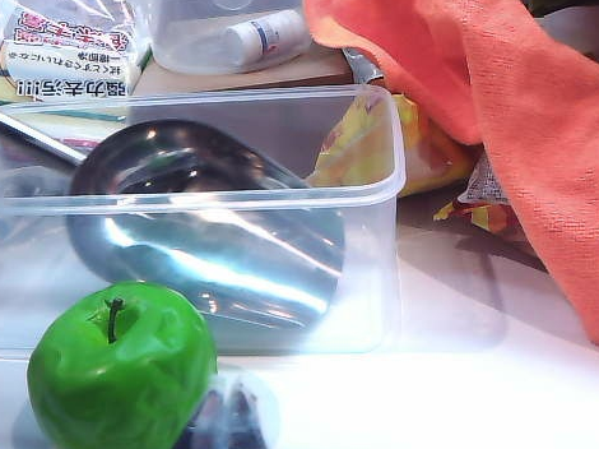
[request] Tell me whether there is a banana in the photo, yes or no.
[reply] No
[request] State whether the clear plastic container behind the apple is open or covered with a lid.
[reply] Open, no lid
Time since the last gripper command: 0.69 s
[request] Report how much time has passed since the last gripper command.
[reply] 0.69 s
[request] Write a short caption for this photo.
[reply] Green apple beside a metal scoop in a clear bin
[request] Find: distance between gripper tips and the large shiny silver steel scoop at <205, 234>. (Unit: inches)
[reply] ~7.6 in
